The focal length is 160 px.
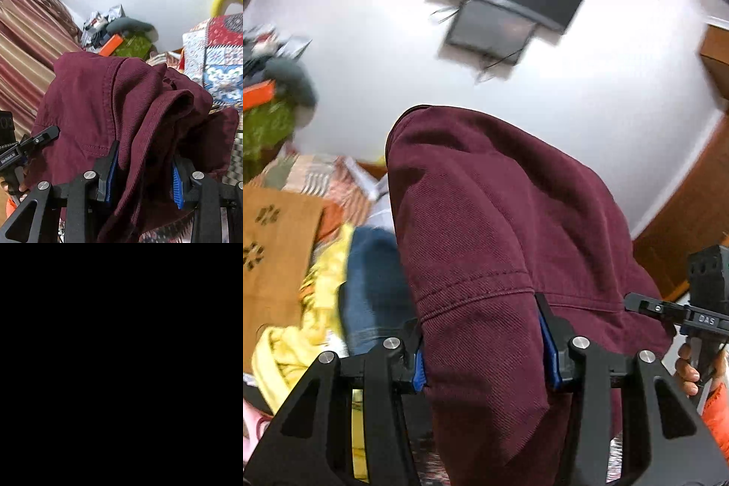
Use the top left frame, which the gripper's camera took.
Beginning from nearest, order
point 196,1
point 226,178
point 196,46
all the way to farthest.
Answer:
point 226,178
point 196,46
point 196,1

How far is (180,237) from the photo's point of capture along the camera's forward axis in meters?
0.259

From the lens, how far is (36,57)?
5.049 ft

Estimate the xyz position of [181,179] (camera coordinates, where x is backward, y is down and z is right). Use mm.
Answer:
(-74, 31, 31)

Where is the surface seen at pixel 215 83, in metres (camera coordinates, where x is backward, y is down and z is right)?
(-0.385, -0.108, 0.275)

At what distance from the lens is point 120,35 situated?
1.344 metres

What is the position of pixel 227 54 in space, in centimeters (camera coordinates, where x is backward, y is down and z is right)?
(-35.7, -20.0, 31.8)

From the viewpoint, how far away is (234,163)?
262 millimetres

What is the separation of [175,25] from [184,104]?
1544 millimetres

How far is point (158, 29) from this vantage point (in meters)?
1.400

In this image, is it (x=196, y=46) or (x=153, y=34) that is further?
(x=153, y=34)

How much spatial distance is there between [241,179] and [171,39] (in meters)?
1.594

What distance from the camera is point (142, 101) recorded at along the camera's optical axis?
94mm

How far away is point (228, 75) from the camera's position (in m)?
0.355

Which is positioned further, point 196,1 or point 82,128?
point 196,1

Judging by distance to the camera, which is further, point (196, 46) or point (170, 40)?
point (170, 40)

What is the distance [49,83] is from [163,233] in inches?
69.12

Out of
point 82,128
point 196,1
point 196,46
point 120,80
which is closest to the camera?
point 120,80

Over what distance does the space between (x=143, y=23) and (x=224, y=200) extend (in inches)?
65.41

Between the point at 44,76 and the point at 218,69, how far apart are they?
1.730m

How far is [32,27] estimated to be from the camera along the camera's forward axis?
1.408 metres

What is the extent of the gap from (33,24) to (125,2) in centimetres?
114.8

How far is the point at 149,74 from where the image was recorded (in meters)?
0.107
